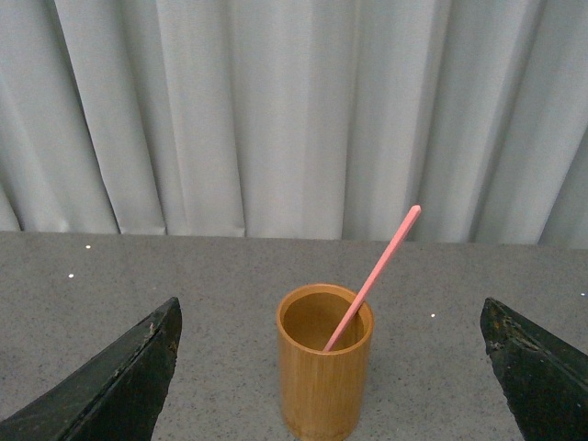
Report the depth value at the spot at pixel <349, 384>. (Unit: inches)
11.9 in
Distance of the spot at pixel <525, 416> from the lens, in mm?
84 mm
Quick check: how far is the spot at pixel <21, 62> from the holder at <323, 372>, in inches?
22.2 in
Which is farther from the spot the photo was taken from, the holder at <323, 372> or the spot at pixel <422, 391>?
the spot at pixel <422, 391>
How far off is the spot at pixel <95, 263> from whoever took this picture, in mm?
575 mm
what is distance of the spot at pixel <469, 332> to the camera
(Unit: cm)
45.9 cm
